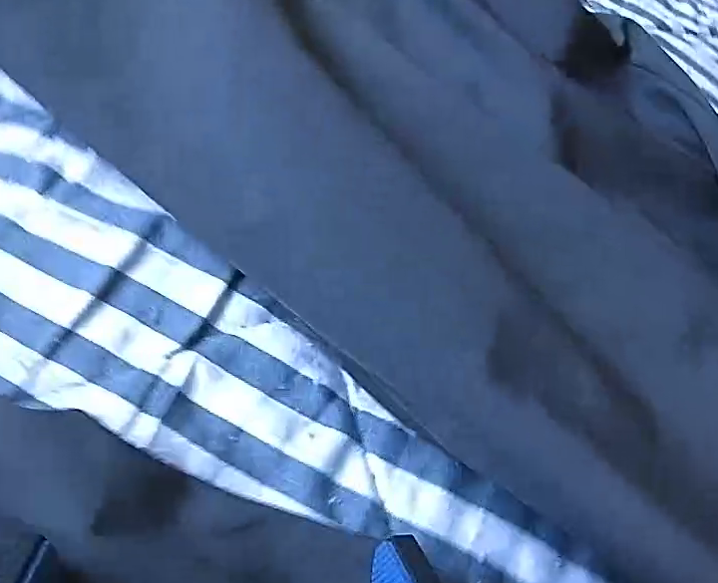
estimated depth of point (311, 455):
15 cm
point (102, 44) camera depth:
18 cm
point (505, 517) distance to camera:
15 cm
